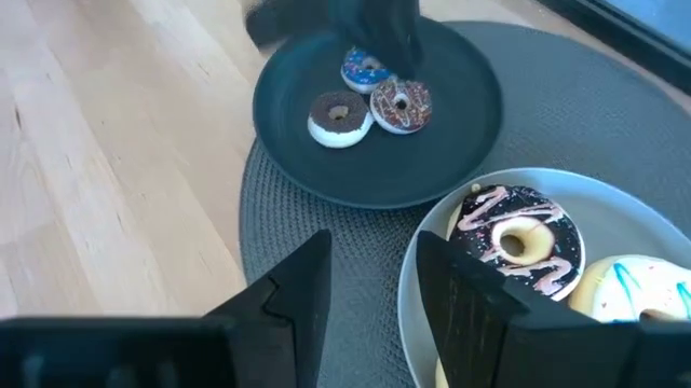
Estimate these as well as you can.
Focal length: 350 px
- If the image were flipped top to bottom before planning, on which side, right or left, would the cream donut near (637,291) appear?
- right
- Imagine arms parked at each side of the frame. Which arm, right or left, would need to stretch more to reach the chocolate donut near (518,244)?
- left
- If the camera were level and pointing due north, would the chocolate donut near (518,244) be toward the west or east?
- east
